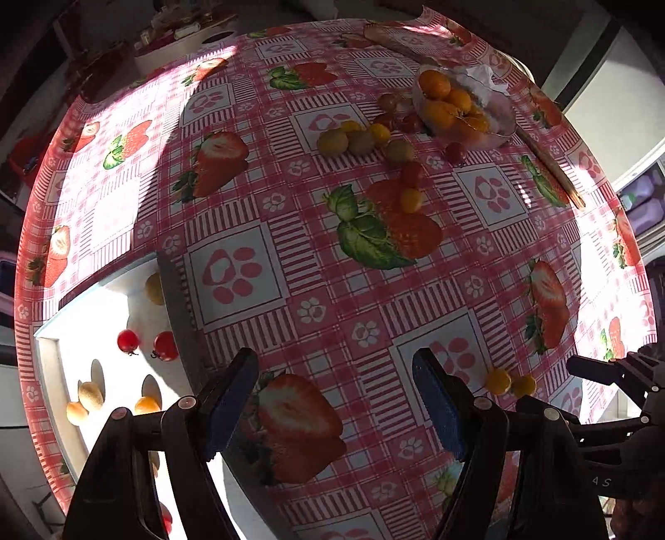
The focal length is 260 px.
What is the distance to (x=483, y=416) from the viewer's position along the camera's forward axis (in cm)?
6.2

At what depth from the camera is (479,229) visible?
0.662 feet

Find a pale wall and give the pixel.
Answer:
[602, 108]

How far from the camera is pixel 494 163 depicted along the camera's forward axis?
0.23 m

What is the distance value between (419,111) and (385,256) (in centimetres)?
16.6

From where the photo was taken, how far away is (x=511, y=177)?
223mm

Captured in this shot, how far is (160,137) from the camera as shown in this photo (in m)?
0.22

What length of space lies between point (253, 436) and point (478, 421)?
153 mm

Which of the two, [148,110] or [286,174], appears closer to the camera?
[286,174]

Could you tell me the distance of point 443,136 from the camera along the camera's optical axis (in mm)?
213

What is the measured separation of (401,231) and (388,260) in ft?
0.09

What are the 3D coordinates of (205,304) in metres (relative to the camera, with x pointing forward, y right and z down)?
(0.176, -0.097, 0.016)

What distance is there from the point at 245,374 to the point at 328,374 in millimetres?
83

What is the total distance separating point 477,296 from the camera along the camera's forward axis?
7.31 inches

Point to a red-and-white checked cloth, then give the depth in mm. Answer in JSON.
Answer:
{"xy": [315, 266], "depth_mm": 187}

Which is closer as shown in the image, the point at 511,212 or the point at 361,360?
the point at 361,360

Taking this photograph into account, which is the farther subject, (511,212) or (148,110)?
(148,110)

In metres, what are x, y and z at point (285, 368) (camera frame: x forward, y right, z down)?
(0.168, -0.034, 0.059)

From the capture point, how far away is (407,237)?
7.72 inches
